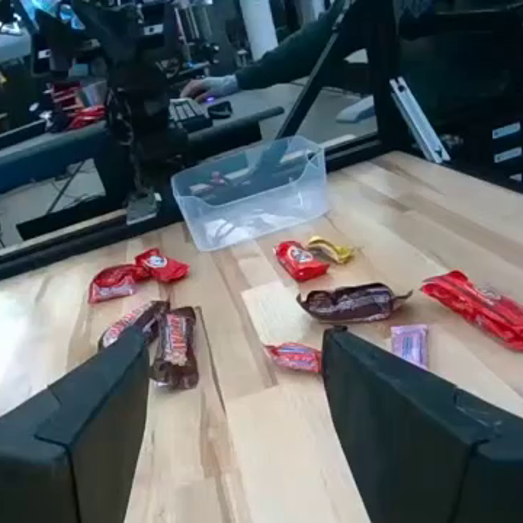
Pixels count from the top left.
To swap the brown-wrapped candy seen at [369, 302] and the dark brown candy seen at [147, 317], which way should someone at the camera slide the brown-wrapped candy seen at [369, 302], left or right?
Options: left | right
left
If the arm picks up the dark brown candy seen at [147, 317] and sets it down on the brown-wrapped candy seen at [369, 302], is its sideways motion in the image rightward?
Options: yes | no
yes
